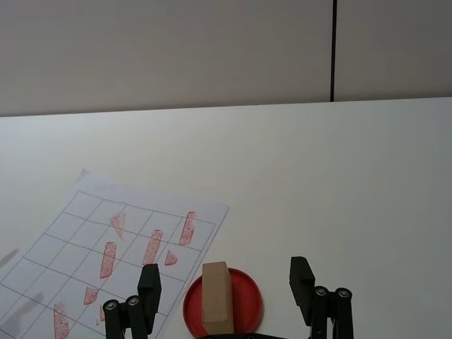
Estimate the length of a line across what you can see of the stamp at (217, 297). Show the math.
True span ≈ 2.2 cm
Opposite edges: (201, 298), (231, 297)
Span in pixels = sqrt((231 - 201)^2 + (298 - 297)^2) = 30 px
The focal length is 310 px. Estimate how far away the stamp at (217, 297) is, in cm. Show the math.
Distance from the camera = focal length * true span / span in pixels = 310 * 2.2 / 30 = 22.7 cm
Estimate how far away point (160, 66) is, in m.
0.431
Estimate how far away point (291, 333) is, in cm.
22.8
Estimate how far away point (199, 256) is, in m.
0.290
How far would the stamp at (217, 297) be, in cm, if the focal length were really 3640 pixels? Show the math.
Distance from the camera = focal length * true span / span in pixels = 3640 * 2.2 / 30 = 266.9 cm
